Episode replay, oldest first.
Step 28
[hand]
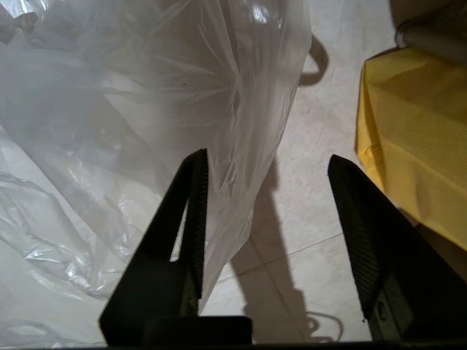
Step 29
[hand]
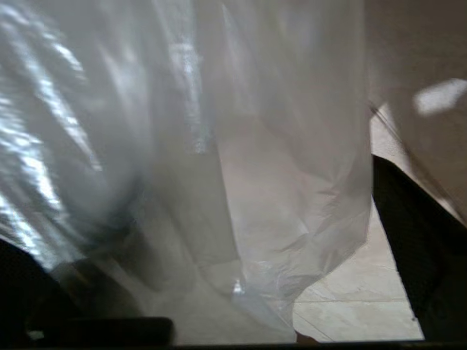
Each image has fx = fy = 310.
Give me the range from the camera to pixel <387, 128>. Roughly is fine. ~0.19 meters
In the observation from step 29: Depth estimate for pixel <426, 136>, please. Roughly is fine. ~0.18 meters
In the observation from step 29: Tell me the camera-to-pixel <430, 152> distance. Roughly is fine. ~0.19 meters
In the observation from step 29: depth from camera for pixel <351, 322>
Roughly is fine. ~0.43 meters
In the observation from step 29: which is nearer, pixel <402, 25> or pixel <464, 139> pixel <402, 25>
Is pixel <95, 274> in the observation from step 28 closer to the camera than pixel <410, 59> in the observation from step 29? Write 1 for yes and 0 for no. 0
